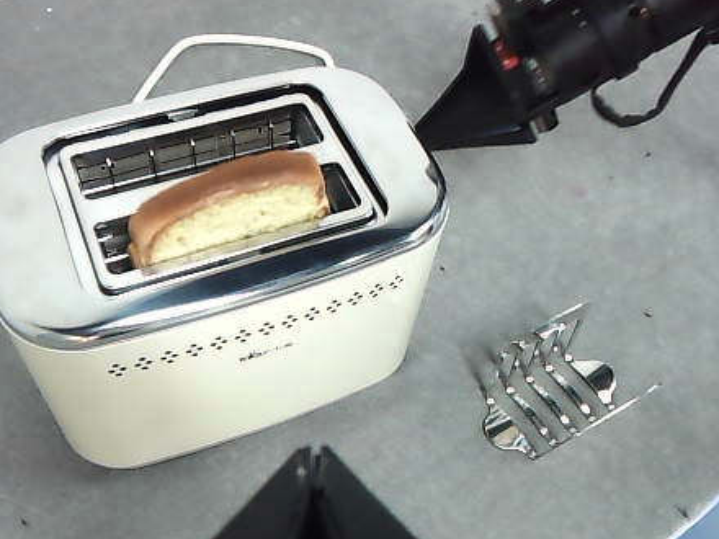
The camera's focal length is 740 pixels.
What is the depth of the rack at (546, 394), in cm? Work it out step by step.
Real size ≈ 8.8 cm
Edges: (528, 331), (584, 433)
Size in pixels = √((584 - 528)² + (433 - 331)²) = 116 px
Distance = focal length × real size / size in pixels = 740 × 8.8 / 116 = 56.1 cm
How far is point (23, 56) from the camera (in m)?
0.718
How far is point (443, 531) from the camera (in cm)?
48.7
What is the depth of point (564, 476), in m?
0.512
